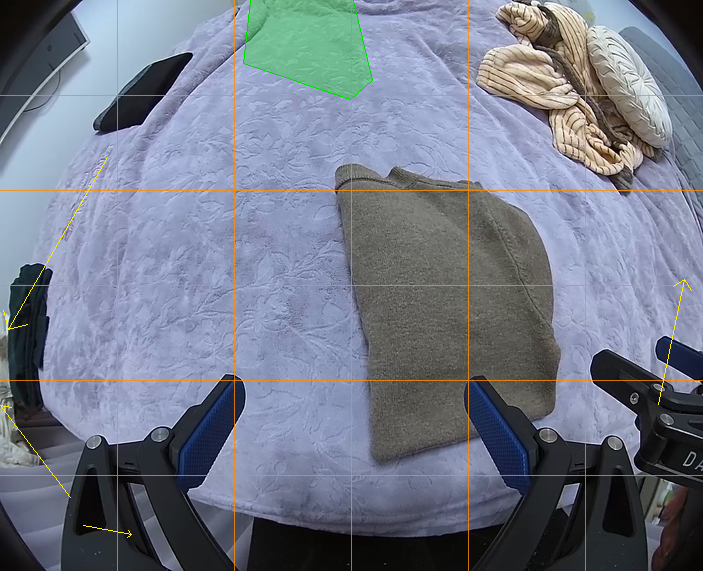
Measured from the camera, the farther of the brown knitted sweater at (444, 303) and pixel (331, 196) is pixel (331, 196).
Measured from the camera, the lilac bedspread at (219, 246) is 290 mm away.
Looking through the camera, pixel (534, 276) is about 234 mm away.
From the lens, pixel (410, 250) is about 241 mm away.
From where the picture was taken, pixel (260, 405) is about 244 mm away.
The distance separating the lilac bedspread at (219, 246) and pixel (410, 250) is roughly 216 mm.
